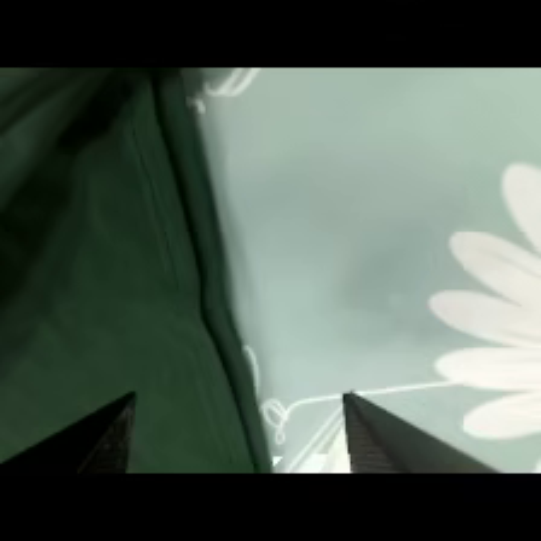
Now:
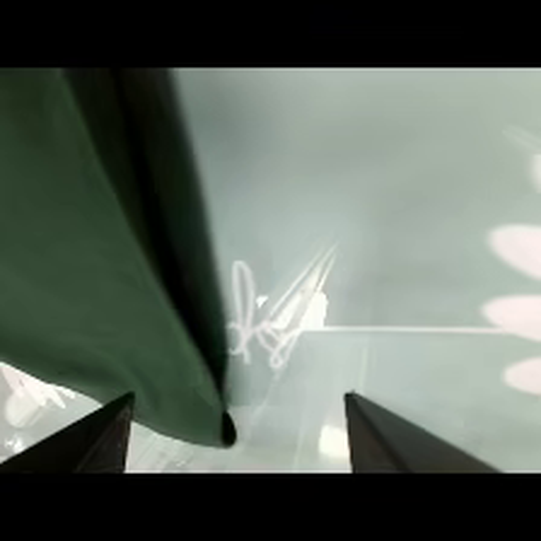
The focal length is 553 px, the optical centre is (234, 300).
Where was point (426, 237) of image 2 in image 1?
[390, 303]
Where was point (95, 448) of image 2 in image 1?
on the gripper
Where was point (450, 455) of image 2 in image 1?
on the gripper
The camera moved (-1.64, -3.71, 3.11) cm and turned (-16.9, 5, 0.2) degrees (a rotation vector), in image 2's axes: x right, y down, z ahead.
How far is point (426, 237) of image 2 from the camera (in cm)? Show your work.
Same point in image 1: (390, 303)
Lens distortion: small
With the camera's turn undone = (390, 303) rotated by (16.9, -5, -0.2) degrees = (344, 136)
Shift in y = 136 − 237 = -101 px
Pixels from centre = 136 − 300 = -164 px
Depth = (focal length × move down − pixels from centre × move ahead) ÷ shift = (553 × (-3.71) − (-164) × 3.11) ÷ (-101) = (-2051.63 − (-510.04)) ÷ (-101) = -1541.59 ÷ (-101) = 15.3 cm
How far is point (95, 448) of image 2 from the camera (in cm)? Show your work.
Same point in image 1: it moves with the camera, so can't triangulate
Depth ≈ 15.3 cm
